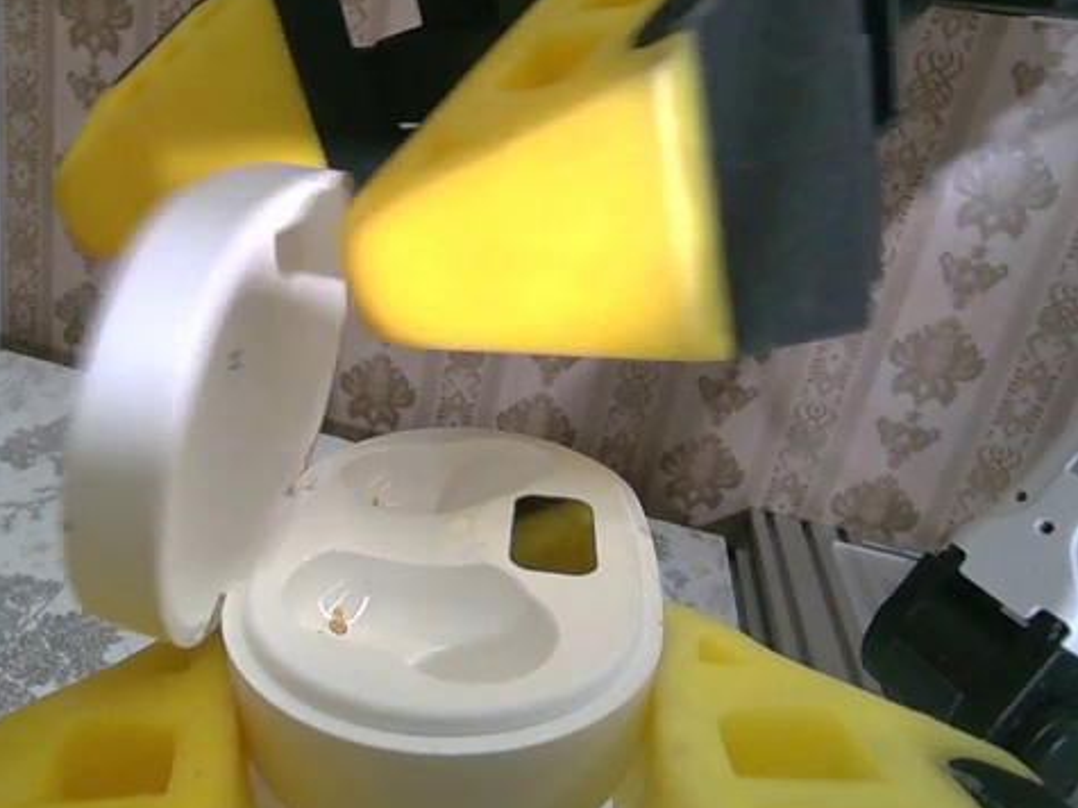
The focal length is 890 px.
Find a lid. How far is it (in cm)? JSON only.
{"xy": [212, 253], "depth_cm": 6.9}
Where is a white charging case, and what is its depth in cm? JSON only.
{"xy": [443, 695], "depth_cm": 6.5}
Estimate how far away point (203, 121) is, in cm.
17.1
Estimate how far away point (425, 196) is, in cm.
8.5
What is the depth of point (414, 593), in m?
0.081
